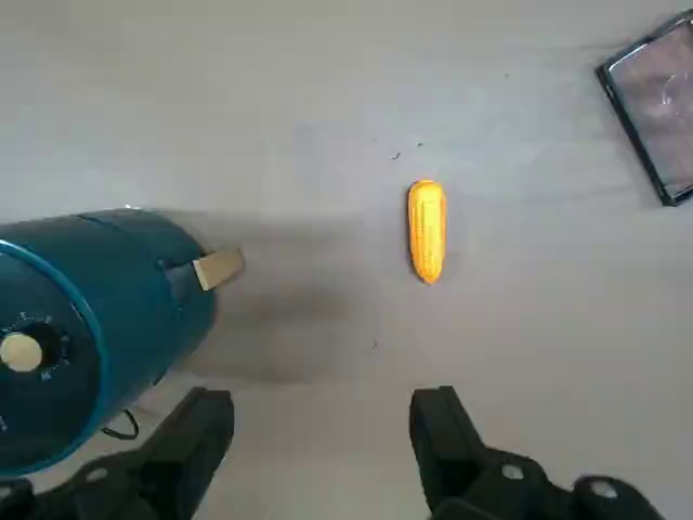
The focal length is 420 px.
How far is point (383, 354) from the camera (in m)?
0.605
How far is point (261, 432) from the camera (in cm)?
62.8
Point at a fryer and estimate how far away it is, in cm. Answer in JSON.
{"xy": [88, 325], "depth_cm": 34.3}
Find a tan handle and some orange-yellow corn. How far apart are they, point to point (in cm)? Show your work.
Tan handle: pixel (220, 268), depth ≈ 50.0 cm
Orange-yellow corn: pixel (427, 229), depth ≈ 53.3 cm
Offset in the image plane ≈ 25.7 cm
Depth offset = 53.3 − 50.0 = 3.3 cm
Straight-line distance = √(offset in the image plane² + depth offset²) = √(25.7² + 3.3²) = 25.9 cm
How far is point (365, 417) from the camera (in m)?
0.622
